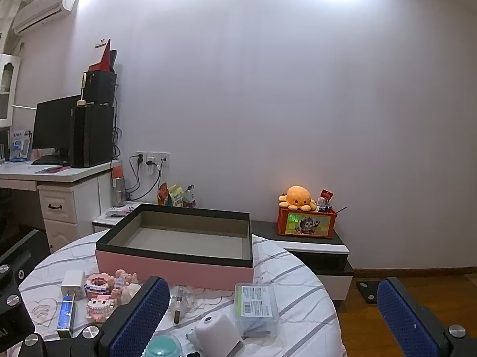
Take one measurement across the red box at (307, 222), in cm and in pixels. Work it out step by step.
Actual span: about 33.5 cm
Edge pixels: (277, 221), (334, 224)
Span in the image = sqrt((334 - 277)^2 + (224 - 221)^2) = 57 px
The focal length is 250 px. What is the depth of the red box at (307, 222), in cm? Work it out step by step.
Depth = focal length * actual span / span in the image = 250 * 33.5 / 57 = 146.9 cm
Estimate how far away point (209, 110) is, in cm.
140.4
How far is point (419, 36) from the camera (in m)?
1.28
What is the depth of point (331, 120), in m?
1.46
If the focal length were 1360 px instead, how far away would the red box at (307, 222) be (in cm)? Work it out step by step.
Depth = focal length * actual span / span in the image = 1360 * 33.5 / 57 = 799.3 cm
